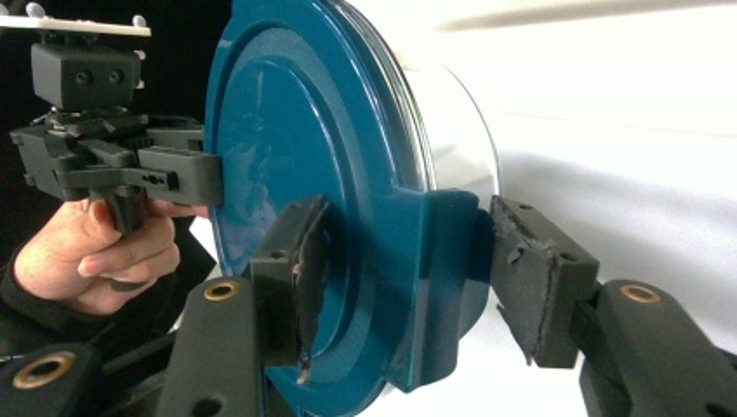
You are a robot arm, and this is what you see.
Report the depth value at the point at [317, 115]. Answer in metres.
Roughly 0.099 metres.

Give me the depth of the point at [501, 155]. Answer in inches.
10.3 inches, roughly.

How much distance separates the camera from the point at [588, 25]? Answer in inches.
About 9.8 inches.

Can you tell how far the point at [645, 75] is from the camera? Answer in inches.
The depth is 8.3 inches.

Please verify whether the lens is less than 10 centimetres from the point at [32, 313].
No

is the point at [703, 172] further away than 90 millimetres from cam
Yes

